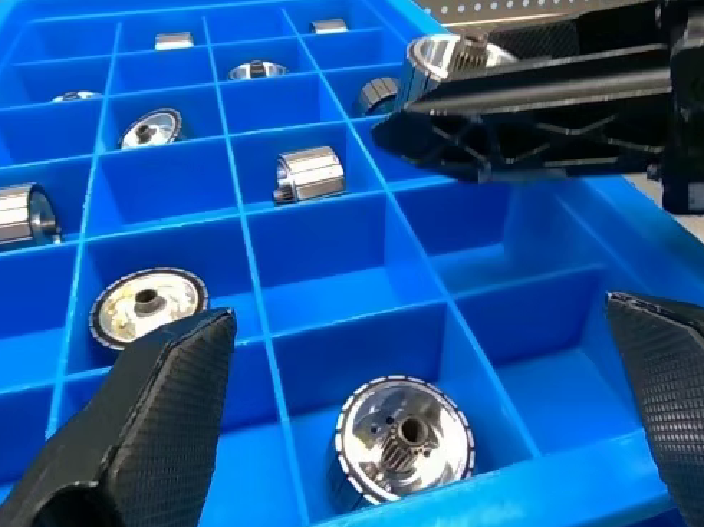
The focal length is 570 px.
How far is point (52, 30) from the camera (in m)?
0.30
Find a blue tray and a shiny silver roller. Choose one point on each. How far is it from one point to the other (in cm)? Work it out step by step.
Blue tray: pixel (438, 280), depth ≈ 16.4 cm
Shiny silver roller: pixel (403, 440), depth ≈ 13.9 cm
Difference across the image ≈ 3.9 cm
Depth difference = 16.4 - 13.9 = 2.5 cm
Distance = sqrt(difference across the image^2 + depth difference^2) = sqrt(3.9^2 + 2.5^2) = 4.6 cm
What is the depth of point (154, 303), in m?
0.17
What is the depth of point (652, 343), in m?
0.09
